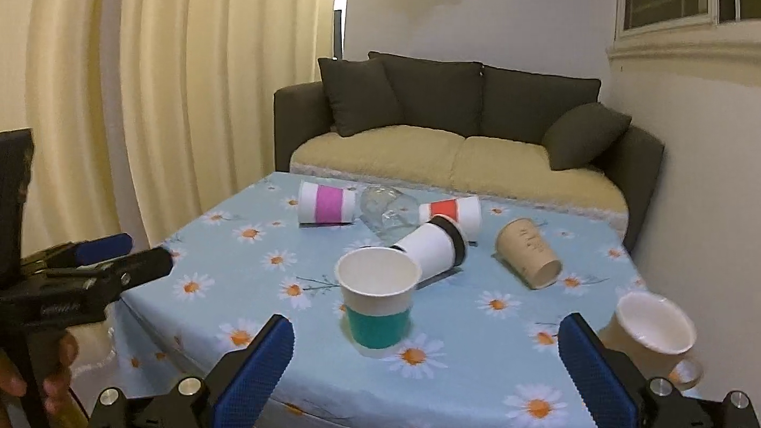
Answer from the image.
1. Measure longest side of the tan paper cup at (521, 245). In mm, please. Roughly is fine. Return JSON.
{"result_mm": 102}
